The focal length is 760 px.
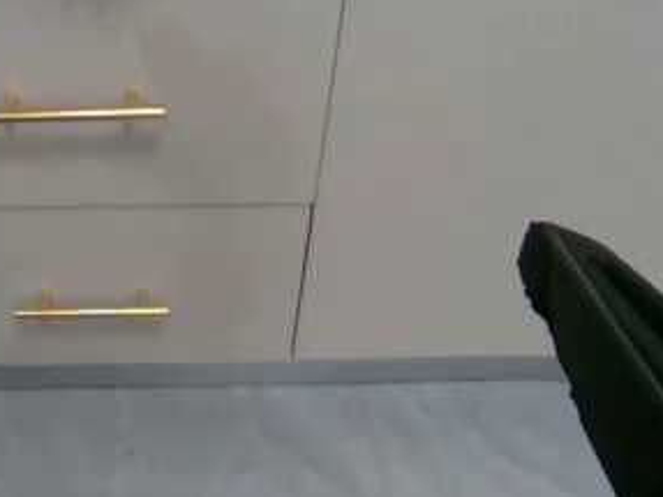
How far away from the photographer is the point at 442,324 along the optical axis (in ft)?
2.770

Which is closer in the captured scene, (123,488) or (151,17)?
(151,17)

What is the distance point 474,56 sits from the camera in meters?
0.620

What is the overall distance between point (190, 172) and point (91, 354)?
26.0cm

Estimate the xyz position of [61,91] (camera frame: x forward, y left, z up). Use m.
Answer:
(0.558, 0.207, 0.121)

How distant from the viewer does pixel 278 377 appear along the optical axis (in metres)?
0.932

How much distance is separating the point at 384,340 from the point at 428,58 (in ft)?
1.123

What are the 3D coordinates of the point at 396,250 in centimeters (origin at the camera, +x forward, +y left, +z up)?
(75.3, -5.9, -0.3)

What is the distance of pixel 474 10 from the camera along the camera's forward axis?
591 mm

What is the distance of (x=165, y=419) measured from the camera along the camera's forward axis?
2.841 ft

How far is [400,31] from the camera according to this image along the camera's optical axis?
1.934ft

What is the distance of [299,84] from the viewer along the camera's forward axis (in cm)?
60.1

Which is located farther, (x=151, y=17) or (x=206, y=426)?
(x=206, y=426)

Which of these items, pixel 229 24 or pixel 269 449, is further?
pixel 269 449

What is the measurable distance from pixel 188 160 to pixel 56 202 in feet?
0.396

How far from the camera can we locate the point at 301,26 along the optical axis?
0.567 meters

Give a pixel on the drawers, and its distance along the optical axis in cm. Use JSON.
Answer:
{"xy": [65, 54], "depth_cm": 53.8}

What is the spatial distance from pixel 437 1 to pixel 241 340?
396mm
